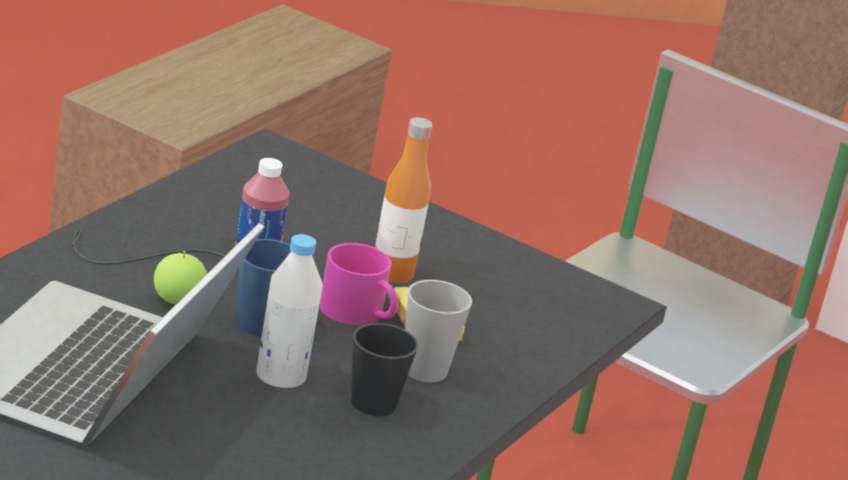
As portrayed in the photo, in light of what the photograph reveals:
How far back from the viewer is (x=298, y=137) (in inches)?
185.42

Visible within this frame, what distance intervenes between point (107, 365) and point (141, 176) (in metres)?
1.735

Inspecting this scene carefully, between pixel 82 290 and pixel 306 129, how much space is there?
1919mm

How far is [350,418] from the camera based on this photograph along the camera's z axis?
270.8 centimetres

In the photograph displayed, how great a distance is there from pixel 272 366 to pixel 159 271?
22.5 cm

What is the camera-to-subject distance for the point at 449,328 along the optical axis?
276.9 centimetres

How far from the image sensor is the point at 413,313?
2.771m

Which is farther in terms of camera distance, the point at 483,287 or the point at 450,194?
the point at 450,194

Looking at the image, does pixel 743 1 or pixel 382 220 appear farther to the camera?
pixel 743 1

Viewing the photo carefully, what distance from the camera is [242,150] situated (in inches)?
129.85

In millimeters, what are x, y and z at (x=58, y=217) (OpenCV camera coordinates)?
(-754, -46, 4556)

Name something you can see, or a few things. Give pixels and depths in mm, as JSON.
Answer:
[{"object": "bottle", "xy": [290, 317], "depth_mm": 2695}]

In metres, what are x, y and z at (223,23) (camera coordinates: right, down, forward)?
(-0.548, -0.592, 6.038)

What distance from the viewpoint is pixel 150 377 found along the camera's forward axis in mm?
2666

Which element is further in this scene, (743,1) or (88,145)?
(743,1)

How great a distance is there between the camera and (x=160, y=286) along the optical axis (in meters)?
2.846

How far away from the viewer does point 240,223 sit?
2999 mm

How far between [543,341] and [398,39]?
3.278 m
